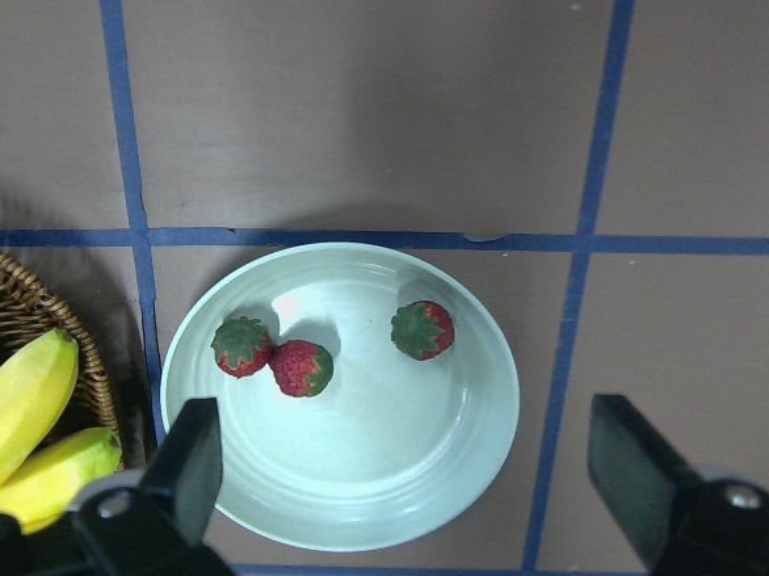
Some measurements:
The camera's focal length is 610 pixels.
Prompt: Next target the plate at (480, 450): what gripper-frame move gets the fingertips there?
Response: 5.5 cm to the right, then 11.1 cm down, then 17.8 cm forward

